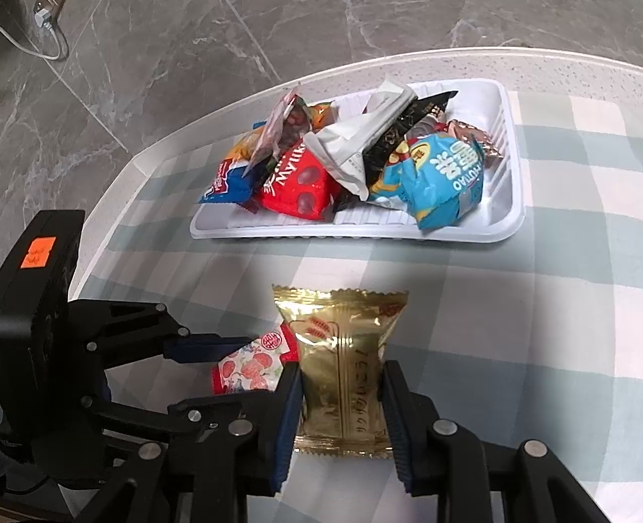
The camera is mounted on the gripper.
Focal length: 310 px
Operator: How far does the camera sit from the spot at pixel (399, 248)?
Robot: Its depth is about 19.5 cm.
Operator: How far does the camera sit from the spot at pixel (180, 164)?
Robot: Its depth is about 48.6 cm.
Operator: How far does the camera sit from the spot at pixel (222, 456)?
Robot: Its depth is about 6.1 cm.
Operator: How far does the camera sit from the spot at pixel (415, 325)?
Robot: Its depth is about 16.0 cm.
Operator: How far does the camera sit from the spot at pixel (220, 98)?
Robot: Its depth is about 39.0 cm.
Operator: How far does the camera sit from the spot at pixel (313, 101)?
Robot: Its depth is about 33.1 cm.
